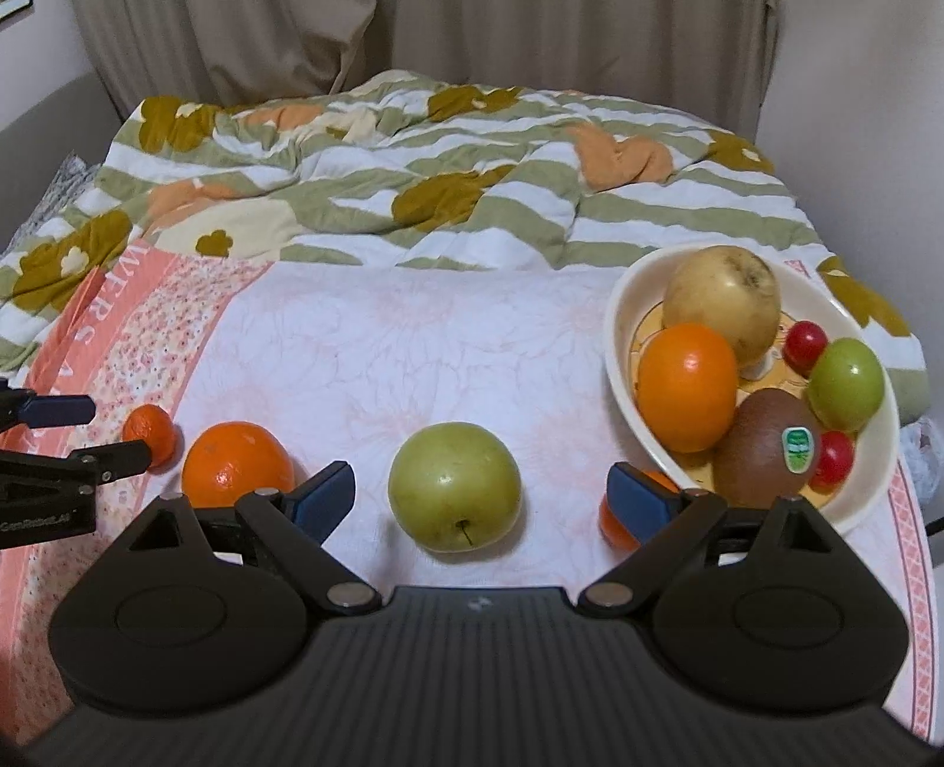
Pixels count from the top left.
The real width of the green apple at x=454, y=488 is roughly 5.2 centimetres.
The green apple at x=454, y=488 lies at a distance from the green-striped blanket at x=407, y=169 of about 71.6 centimetres.
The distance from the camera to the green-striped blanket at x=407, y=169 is 74.1 centimetres.
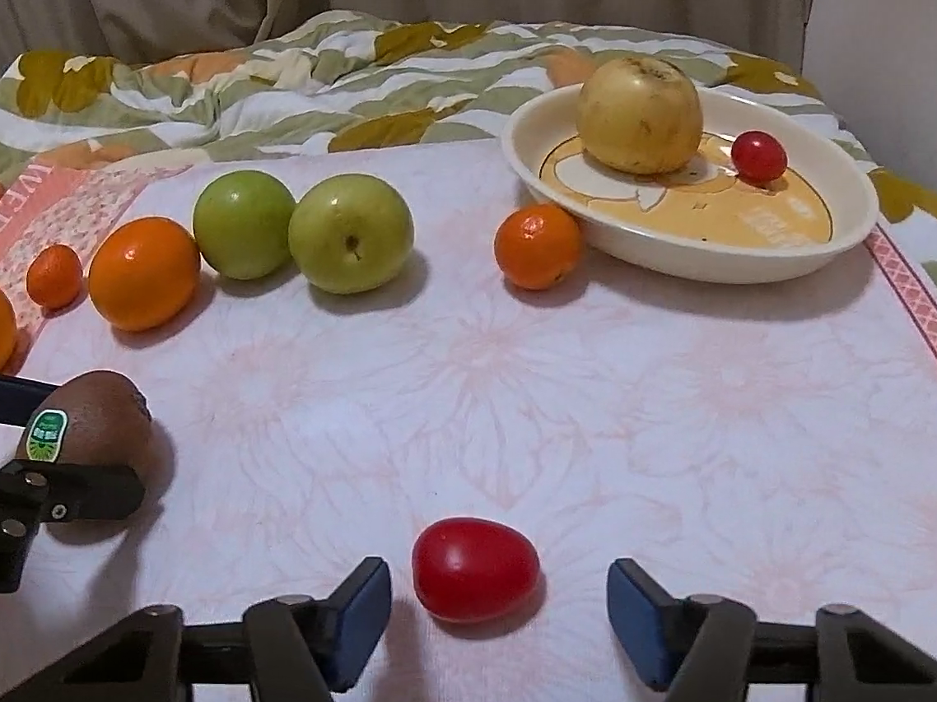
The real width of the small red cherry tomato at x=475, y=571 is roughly 3.5 centimetres.
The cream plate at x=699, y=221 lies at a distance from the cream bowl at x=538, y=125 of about 10.8 centimetres.
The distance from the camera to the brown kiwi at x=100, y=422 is 17.7 centimetres.
